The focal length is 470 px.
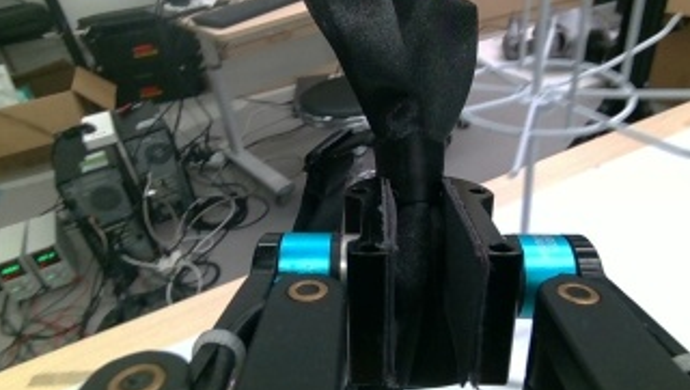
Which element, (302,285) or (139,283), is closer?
(302,285)

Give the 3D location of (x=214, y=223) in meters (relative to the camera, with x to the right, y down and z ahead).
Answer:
(-0.448, 0.097, 1.643)

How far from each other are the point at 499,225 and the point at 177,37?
7.800 ft

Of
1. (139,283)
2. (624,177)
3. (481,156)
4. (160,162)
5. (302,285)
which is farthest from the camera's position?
(481,156)

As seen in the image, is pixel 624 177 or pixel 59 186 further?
pixel 59 186

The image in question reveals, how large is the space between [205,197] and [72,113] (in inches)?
31.93

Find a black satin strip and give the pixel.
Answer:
[397,39]

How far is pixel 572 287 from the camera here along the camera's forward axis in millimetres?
69

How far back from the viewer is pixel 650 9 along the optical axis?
1354 millimetres

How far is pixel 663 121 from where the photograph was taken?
2.116ft

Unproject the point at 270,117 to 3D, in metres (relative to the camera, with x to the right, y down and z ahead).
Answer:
(-0.360, -0.380, 2.315)

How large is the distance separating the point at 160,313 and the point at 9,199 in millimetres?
1887

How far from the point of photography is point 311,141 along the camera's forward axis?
204.6cm

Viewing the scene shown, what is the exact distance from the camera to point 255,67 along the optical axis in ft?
5.994

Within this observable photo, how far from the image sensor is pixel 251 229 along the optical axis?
5.294 feet

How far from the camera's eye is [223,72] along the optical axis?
1.719m

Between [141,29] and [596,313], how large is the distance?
2.693 meters

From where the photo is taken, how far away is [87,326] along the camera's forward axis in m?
1.328
